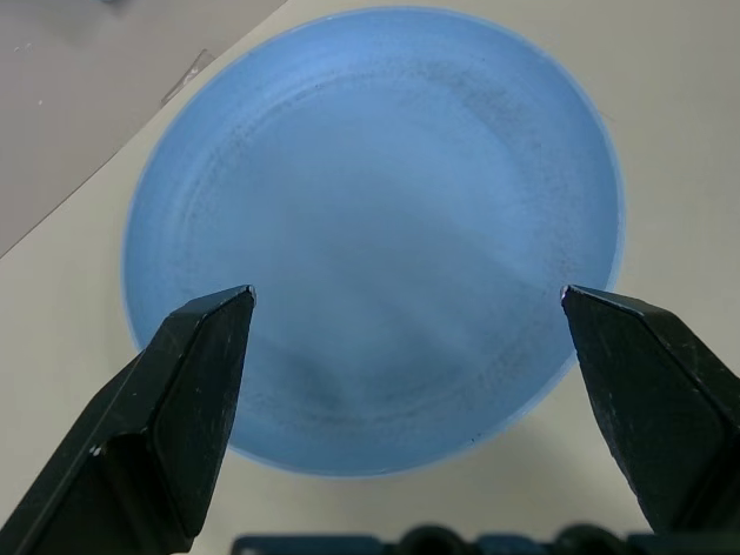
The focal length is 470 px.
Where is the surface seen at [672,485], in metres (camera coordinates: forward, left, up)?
(0.070, -0.046, -0.032)

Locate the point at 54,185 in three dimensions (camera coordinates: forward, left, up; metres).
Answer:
(0.267, 0.183, 0.054)

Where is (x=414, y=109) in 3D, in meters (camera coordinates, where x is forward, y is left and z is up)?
(0.213, -0.021, 0.077)

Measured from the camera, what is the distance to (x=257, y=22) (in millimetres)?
268

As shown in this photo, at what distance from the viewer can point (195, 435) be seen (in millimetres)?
72

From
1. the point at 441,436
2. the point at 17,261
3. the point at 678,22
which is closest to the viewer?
the point at 441,436

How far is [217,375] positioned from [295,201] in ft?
0.477

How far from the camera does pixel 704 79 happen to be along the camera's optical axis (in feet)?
0.627

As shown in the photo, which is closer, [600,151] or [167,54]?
[600,151]

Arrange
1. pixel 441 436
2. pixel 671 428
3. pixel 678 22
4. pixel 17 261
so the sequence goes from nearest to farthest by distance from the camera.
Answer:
pixel 671 428 < pixel 441 436 < pixel 678 22 < pixel 17 261

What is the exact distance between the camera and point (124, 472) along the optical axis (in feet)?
0.199

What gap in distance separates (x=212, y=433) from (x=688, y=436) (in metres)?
0.075

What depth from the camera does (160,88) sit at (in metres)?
0.271

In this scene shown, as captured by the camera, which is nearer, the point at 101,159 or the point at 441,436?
the point at 441,436

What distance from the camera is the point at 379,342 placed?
0.183 m

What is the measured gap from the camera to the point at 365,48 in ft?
0.714

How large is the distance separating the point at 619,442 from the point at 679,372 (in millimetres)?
22

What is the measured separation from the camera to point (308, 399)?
0.178 metres

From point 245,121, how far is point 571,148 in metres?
0.150

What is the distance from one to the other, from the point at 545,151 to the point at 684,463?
14.5cm

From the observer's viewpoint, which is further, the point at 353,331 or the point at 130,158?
the point at 130,158

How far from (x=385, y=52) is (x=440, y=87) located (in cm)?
3.2

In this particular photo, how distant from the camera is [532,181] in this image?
18.6cm
